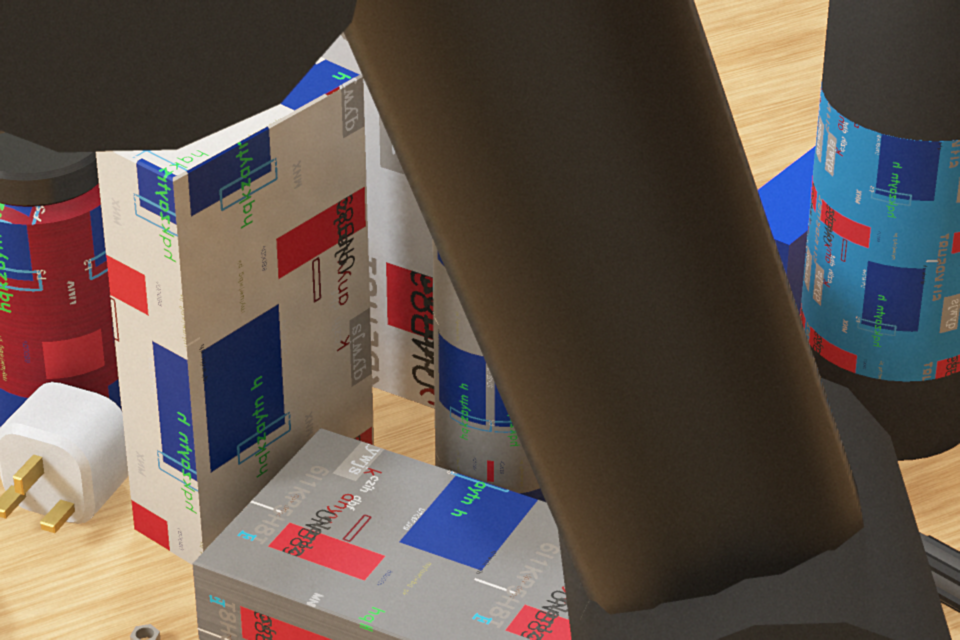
### What's the distance from my viewpoint to the charger located at [62, 455] (mm)? A rough figure will do. Just the number.
960

### The box located at [239, 304] — depth (mm)? A rough figure will do. Just the number.
913

### What's the depth to point [548, 531] (mm)? A rough figure will do. Just the number.
921

### What's the depth to point [615, 304] (mm)? A rough figure will do. Just the number.
592

### Along the viewing direction, how far away is point [808, 256] (mm)? A rough figure will do. Just the number.
1001

### Give me the depth of point [203, 636]. Report lengths in mm. A rough figure will do. Just the number.
926

